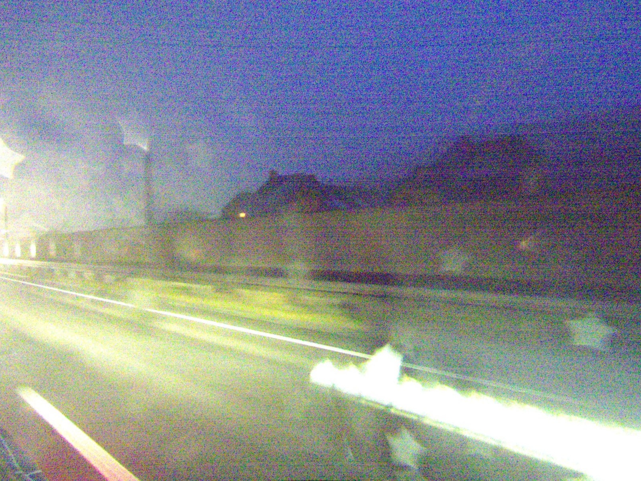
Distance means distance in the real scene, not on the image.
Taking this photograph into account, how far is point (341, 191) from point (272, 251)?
216 ft

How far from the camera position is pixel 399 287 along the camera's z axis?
6249 millimetres

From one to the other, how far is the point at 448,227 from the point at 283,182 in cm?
5311

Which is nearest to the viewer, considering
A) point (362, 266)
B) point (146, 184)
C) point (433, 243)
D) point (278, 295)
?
point (433, 243)

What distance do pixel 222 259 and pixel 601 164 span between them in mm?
8776

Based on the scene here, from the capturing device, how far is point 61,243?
68.0ft

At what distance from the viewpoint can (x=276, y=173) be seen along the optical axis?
59868mm

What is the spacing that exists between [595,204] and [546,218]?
2.00ft

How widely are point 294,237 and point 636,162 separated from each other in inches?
247

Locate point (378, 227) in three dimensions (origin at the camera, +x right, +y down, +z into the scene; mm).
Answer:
(1120, -241, 7749)

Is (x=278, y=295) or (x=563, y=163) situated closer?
(x=563, y=163)

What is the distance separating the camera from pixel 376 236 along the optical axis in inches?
306

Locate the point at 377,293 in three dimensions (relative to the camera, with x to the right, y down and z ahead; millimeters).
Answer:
(936, 844, 6546)

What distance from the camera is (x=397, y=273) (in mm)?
7484

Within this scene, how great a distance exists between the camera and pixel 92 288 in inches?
572

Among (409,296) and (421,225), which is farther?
(421,225)

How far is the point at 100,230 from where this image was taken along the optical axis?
55.5ft

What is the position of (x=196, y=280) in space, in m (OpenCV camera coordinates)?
(-3.12, 0.99, 10.03)

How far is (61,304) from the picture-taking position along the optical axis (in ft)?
33.9

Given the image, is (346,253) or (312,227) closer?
(346,253)

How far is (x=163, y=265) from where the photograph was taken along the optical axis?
526 inches

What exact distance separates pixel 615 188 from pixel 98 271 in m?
18.2

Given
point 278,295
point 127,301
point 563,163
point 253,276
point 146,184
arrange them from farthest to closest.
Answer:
point 146,184, point 127,301, point 253,276, point 278,295, point 563,163
